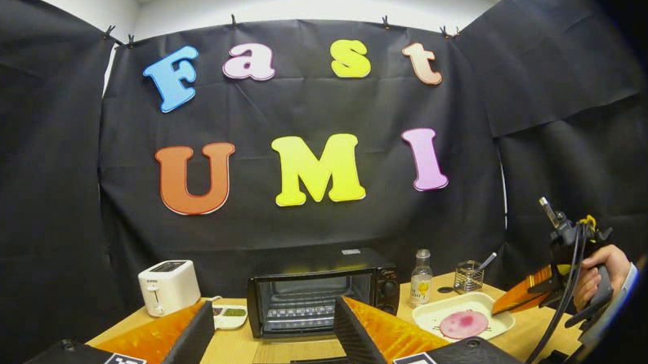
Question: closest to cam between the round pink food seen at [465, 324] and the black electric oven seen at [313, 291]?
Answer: That's the round pink food.

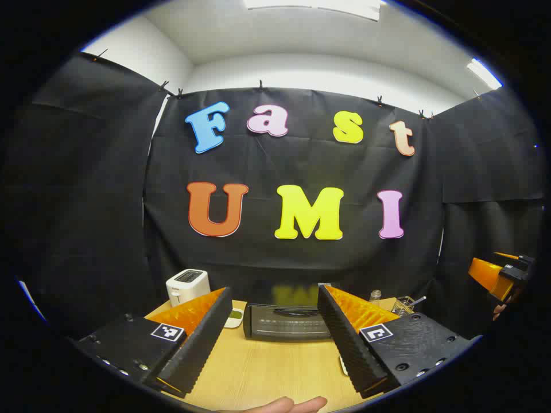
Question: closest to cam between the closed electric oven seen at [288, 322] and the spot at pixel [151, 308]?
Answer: That's the closed electric oven seen at [288, 322].

